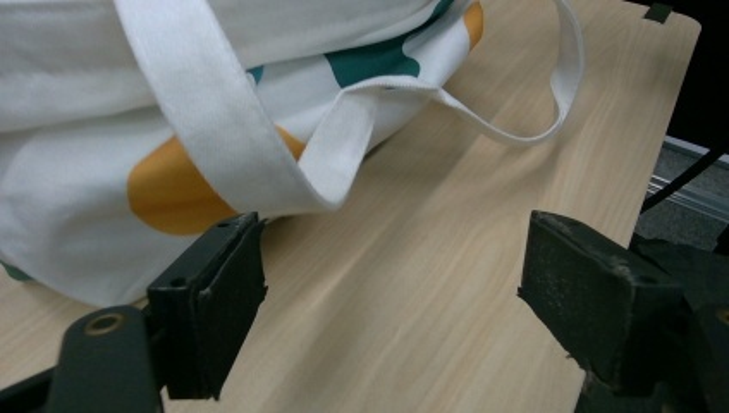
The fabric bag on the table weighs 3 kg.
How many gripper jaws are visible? Two jaws
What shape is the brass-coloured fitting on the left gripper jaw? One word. Round
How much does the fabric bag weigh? 3 kg
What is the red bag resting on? The bag is mainly white; it's on a wooden-looking table.
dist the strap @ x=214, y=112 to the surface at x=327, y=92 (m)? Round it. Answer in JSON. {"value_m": 0.11}
